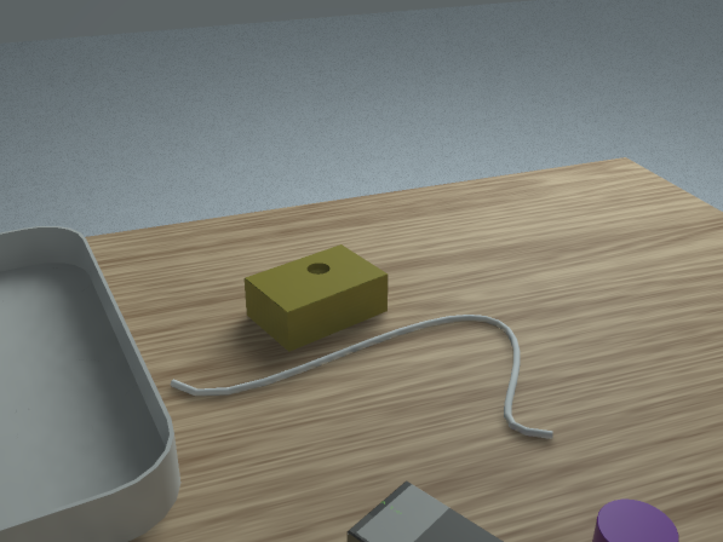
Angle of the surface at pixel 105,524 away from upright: 0 deg
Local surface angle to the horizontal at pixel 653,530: 0 deg
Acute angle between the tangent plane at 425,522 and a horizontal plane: 0 deg
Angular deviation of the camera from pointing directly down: 60 deg
